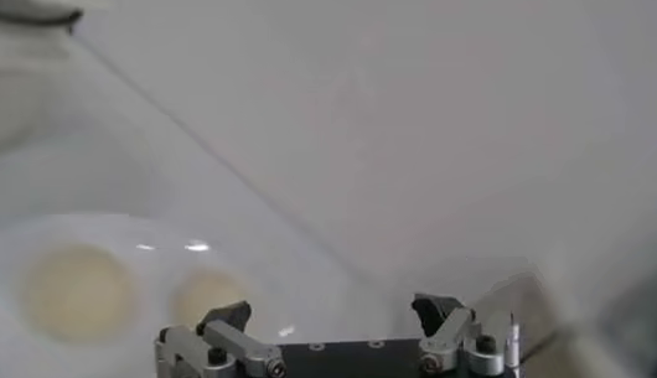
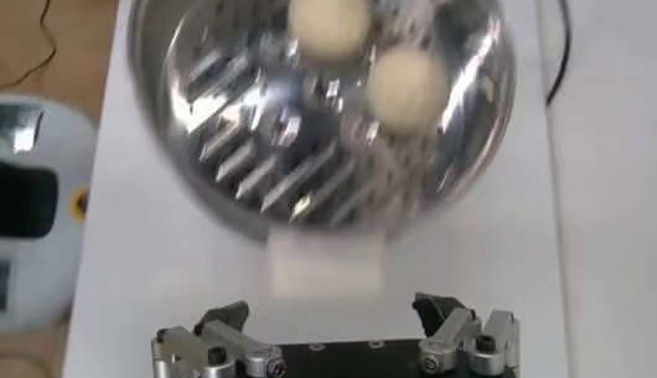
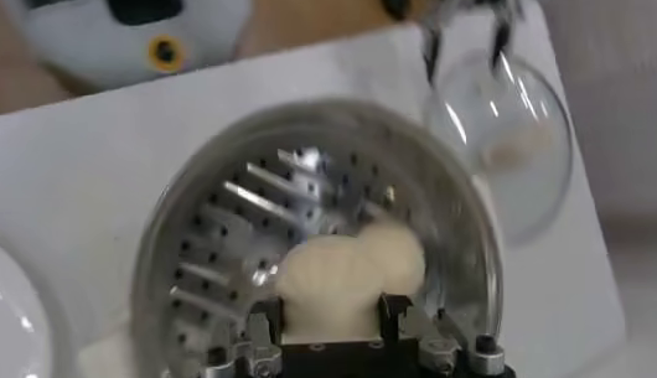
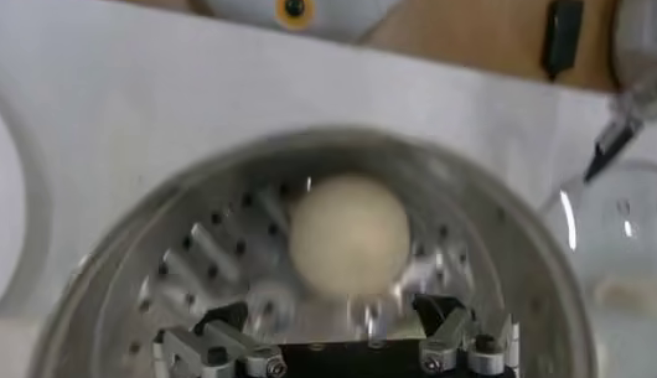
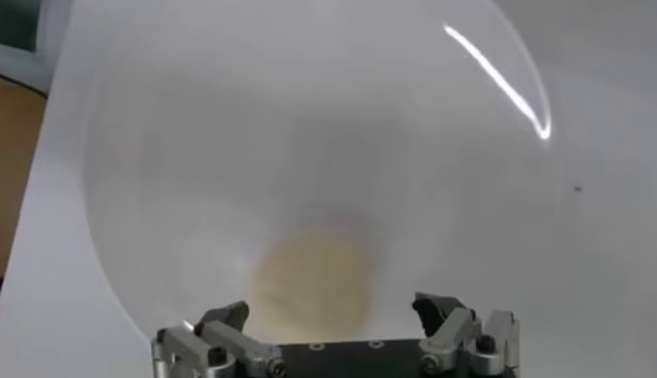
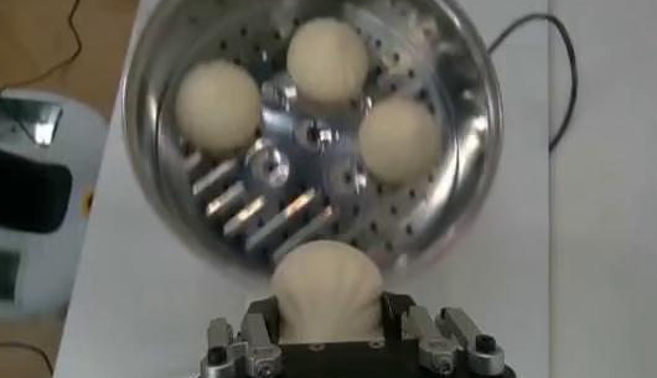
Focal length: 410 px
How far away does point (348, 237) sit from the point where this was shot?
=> 0.373 meters.
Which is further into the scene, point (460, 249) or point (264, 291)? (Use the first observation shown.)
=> Point (460, 249).
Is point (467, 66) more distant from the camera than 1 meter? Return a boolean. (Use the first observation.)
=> False
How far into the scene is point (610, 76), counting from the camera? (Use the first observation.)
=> 0.543 meters.
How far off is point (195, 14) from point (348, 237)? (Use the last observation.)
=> 0.240 meters.
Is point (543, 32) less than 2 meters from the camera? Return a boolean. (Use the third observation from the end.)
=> True
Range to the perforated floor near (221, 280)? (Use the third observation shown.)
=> 0.341 meters.
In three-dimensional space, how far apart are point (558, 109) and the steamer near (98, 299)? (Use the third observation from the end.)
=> 0.487 meters.
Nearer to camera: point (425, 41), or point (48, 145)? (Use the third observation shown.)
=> Point (48, 145).
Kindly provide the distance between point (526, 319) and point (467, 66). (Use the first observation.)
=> 0.368 meters.
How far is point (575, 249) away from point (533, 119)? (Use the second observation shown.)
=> 0.188 meters.
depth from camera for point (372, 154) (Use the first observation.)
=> 0.639 meters.
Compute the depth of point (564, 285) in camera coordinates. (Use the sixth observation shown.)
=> 0.529 meters.
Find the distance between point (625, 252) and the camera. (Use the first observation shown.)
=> 0.602 meters.
